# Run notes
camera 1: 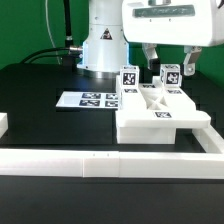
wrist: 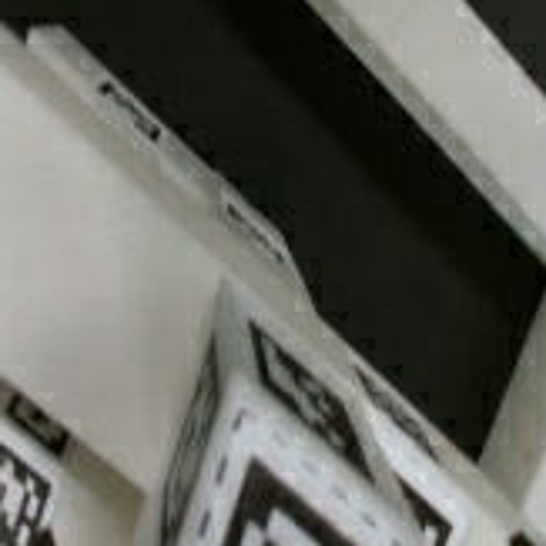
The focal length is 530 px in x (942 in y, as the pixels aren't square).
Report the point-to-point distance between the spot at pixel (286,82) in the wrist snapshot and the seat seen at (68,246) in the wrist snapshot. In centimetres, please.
11.6
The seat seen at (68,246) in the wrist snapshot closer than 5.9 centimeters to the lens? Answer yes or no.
no
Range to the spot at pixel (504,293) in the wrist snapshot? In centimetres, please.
21.4
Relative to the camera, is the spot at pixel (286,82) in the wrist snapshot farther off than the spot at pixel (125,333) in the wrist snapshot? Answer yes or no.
yes
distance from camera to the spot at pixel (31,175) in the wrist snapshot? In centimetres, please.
9.2
